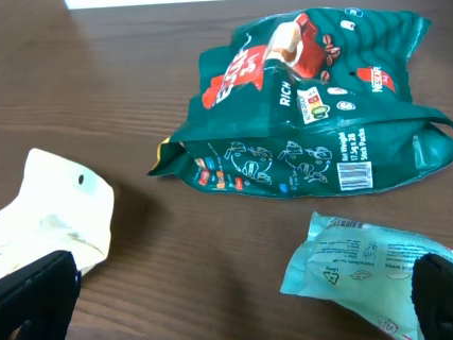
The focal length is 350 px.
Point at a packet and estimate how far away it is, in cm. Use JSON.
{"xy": [307, 125], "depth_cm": 23.1}
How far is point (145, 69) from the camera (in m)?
0.467
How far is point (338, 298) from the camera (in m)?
0.188
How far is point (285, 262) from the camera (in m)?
0.243
